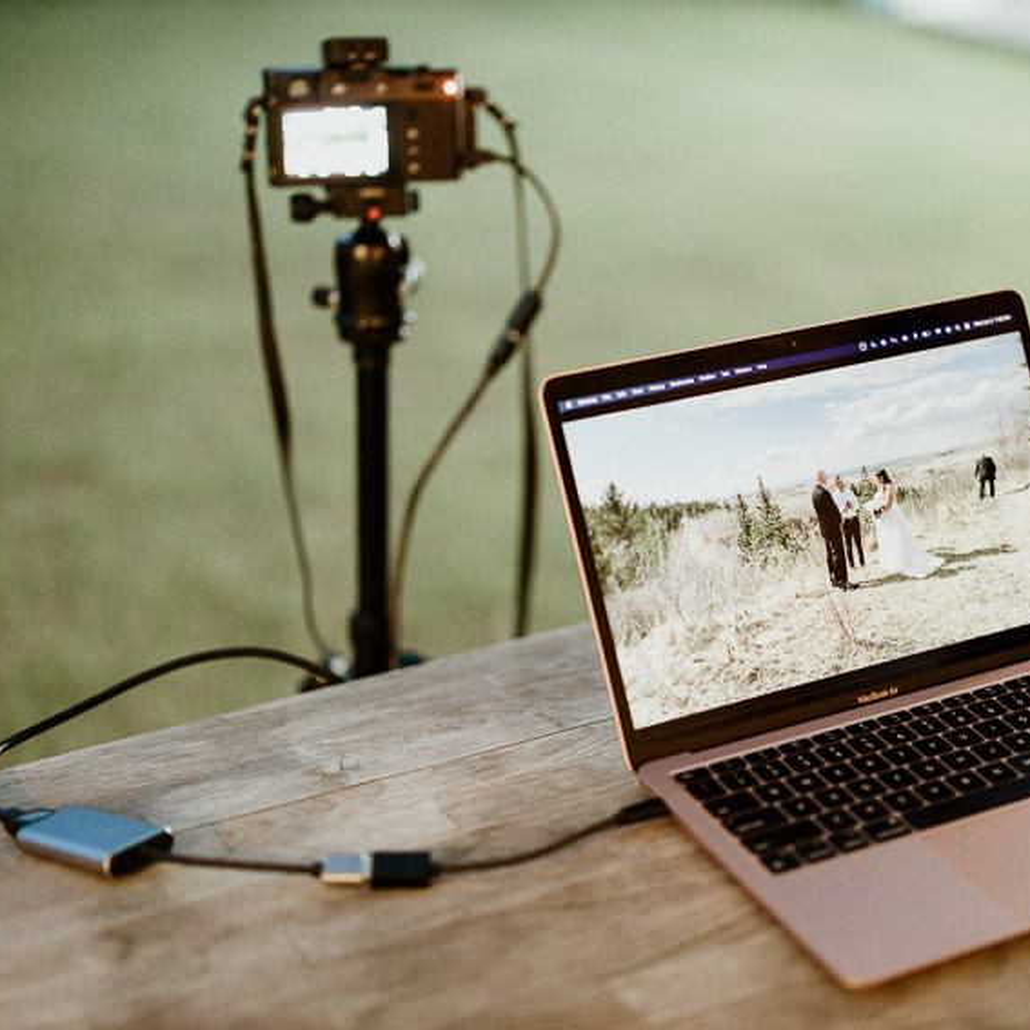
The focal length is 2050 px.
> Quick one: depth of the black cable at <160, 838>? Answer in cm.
99.8 centimetres.
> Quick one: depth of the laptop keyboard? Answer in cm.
103.5 centimetres.
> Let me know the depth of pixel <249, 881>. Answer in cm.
98.1 centimetres.
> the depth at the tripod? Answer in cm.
141.9 centimetres.
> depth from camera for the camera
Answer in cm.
129.2 centimetres.
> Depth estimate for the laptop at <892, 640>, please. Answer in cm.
109.8 centimetres.
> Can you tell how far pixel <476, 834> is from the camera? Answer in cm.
101.7 centimetres.
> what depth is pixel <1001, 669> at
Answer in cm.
111.7 centimetres.
